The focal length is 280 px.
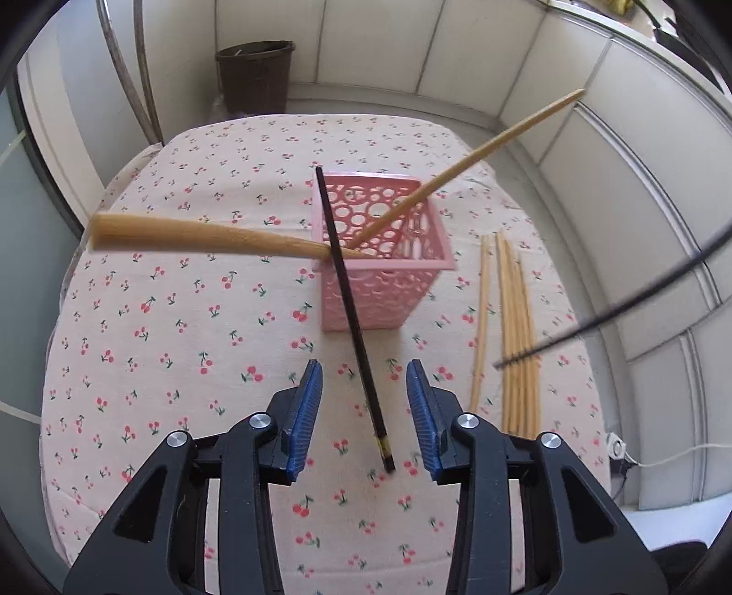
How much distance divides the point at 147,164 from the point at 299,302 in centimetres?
37.0

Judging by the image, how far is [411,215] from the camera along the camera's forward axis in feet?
0.625

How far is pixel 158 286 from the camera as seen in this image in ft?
0.702

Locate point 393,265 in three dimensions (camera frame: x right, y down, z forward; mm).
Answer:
(14, -17, 141)

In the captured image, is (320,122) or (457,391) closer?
(457,391)

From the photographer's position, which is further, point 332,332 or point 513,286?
point 513,286

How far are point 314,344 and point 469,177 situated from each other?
12.12 inches

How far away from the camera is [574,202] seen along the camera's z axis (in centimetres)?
66.7

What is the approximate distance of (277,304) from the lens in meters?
0.228

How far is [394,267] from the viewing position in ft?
0.463

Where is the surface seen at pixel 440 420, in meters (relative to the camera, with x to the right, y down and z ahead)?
(0.024, 0.039, 0.082)

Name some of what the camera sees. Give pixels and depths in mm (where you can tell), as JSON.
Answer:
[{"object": "cherry-print tablecloth", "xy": [160, 343], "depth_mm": 191}, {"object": "black chopstick", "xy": [352, 321]}, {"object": "pink openwork basket", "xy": [389, 284], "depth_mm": 158}]

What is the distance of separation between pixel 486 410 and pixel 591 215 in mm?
762

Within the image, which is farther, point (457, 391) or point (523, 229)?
point (523, 229)

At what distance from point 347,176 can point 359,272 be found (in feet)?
0.234

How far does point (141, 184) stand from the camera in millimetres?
275

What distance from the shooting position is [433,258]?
0.162 meters

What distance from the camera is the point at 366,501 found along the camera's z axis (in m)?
0.166
